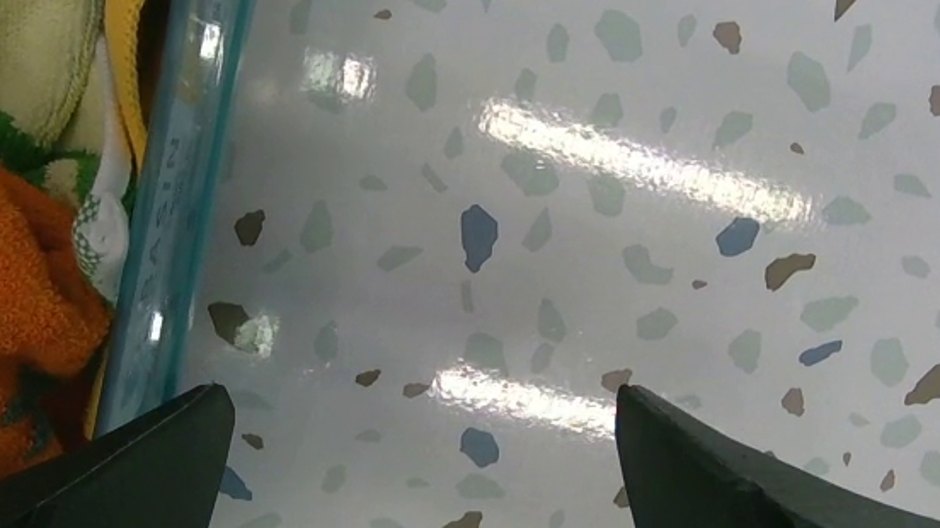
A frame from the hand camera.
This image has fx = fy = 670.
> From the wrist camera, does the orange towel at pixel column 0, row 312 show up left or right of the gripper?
Left
